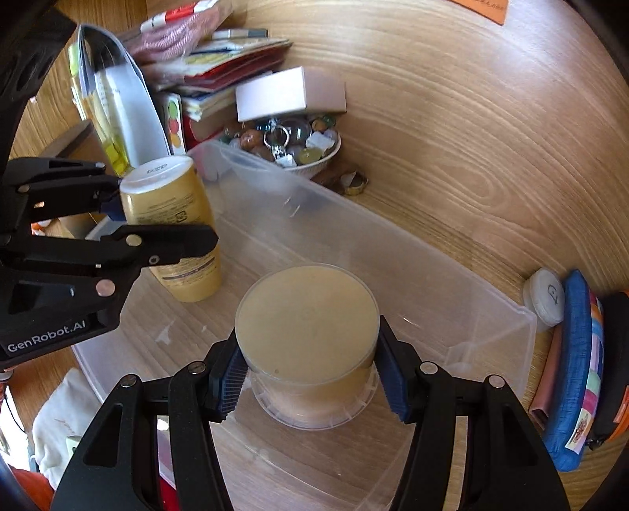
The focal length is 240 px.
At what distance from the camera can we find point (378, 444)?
122mm

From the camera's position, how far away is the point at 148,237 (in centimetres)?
8.6

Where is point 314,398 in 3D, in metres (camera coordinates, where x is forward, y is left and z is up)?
(0.080, -0.002, -0.051)

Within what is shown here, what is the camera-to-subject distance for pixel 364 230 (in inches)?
5.19

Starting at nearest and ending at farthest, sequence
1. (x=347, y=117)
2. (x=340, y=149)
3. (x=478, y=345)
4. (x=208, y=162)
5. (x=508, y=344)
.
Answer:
(x=508, y=344) < (x=478, y=345) < (x=208, y=162) < (x=347, y=117) < (x=340, y=149)

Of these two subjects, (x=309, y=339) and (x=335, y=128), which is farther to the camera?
(x=335, y=128)

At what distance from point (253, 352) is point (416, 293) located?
11.0 centimetres

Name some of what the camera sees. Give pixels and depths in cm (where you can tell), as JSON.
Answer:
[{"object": "squat cream-coloured round jar", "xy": [307, 326], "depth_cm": 8.6}, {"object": "clear plastic bin", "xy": [451, 298]}, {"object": "mustard-yellow bottle", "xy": [164, 207], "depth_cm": 8.9}]

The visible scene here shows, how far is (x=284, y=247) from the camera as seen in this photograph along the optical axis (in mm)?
198

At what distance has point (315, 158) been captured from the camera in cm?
18.2

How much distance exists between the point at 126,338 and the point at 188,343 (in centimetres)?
6.0

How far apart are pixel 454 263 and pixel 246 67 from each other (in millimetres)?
216

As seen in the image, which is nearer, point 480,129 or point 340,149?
point 480,129

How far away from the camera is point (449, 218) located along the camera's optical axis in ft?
0.73

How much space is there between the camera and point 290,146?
0.18 metres

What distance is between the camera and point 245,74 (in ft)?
0.52

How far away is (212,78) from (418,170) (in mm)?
200

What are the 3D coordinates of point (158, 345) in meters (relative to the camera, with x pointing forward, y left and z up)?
(0.148, 0.113, -0.063)
